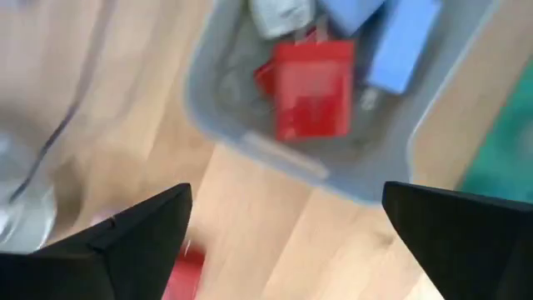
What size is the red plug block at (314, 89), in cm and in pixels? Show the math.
Physical size ≈ 5.7 cm
Opposite edges: (313, 43), (317, 137)
Apparent size = √((317 - 313)² + (137 - 43)²) = 94 px
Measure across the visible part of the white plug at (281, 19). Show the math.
Physical size ≈ 3.5 cm
Opposite edges: (253, 19), (312, 19)
Apparent size = 312 - 253 = 59 px
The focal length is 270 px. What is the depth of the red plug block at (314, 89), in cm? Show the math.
Distance from the camera = focal length · physical size / apparent size = 270 · 5.7 / 94 = 16.4 cm
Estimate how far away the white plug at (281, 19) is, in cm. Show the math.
Distance from the camera = focal length · physical size / apparent size = 270 · 3.5 / 59 = 16.0 cm
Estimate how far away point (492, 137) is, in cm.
23.0
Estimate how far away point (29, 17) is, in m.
0.190
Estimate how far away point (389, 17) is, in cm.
16.0
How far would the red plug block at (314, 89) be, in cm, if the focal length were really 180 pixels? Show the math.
Distance from the camera = focal length · physical size / apparent size = 180 · 5.7 / 94 = 10.9 cm
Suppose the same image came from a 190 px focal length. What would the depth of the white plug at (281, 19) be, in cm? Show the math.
Distance from the camera = focal length · physical size / apparent size = 190 · 3.5 / 59 = 11.3 cm
